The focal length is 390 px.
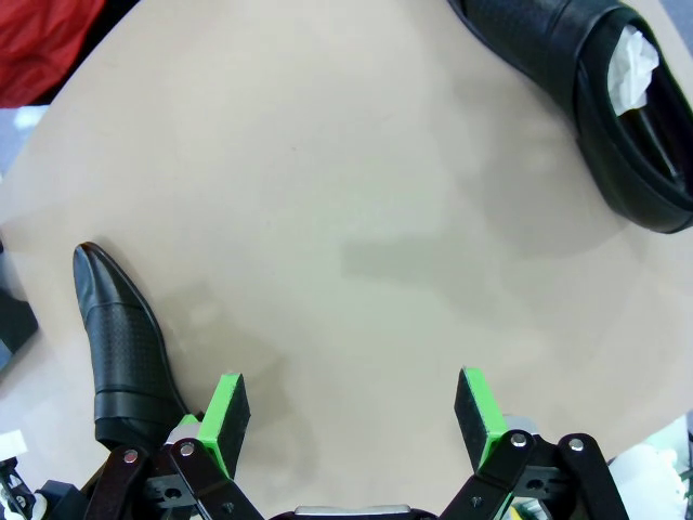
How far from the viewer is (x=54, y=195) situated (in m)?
0.338

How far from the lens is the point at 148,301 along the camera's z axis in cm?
33.5

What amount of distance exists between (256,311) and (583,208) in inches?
10.40

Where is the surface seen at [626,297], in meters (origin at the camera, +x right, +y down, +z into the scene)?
(0.216, 0.023, 0.248)

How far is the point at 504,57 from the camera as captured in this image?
22.7cm

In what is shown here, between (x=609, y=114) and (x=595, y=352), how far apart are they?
0.191 meters

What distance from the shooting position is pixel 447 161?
25.7 centimetres

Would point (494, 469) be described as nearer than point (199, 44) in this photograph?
Yes

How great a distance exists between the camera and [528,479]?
8.6 cm

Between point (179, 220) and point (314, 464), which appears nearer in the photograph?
point (179, 220)

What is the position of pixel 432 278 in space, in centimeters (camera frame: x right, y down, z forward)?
(6.2, 0.8, 27.7)

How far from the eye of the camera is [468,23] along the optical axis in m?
0.222

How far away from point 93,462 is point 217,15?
0.572 meters

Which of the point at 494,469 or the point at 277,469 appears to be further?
the point at 277,469

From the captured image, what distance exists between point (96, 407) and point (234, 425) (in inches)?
9.58

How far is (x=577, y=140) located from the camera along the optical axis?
0.233 m

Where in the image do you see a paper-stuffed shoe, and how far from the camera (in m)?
(590, 98), 0.159 m

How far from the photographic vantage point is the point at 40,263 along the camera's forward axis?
14.35 inches
